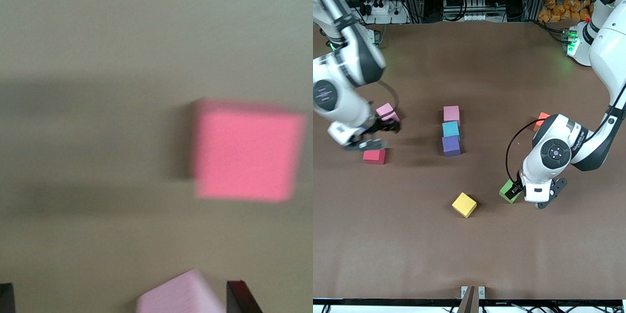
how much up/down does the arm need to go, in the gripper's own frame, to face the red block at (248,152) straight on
0.053 m up
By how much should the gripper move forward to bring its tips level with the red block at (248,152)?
0.077 m
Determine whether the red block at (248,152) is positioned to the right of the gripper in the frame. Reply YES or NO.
YES
